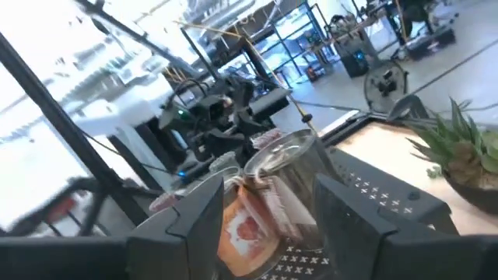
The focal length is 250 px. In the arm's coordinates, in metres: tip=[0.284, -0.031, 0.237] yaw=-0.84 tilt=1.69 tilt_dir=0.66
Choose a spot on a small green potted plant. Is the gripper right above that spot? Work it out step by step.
Small green potted plant: pixel (461, 147)
Spot straight below the gripper: below the picture
Error right in the picture ≈ 0.196 m
Error up in the picture ≈ 0.186 m
Picture right, in the arm's axes = (cos(yaw), sin(yaw)) = (cos(-0.84), sin(-0.84)) = (0.667, -0.745)
Picture up, in the arm's axes = (-sin(yaw), cos(yaw)) = (0.745, 0.667)
Move = error right * picture right + error up * picture up = 0.196 * (0.667, -0.745) + 0.186 * (0.745, 0.667) = (0.269, -0.022) m
Target = tip + move = (0.284, -0.031) + (0.269, -0.022) = (0.553, -0.053) m
Distance to move = sqrt(0.269^2 + (-0.022)^2) = 0.270 m
Lined up (within 0.02 m)? 0.270 >= 0.02, so no
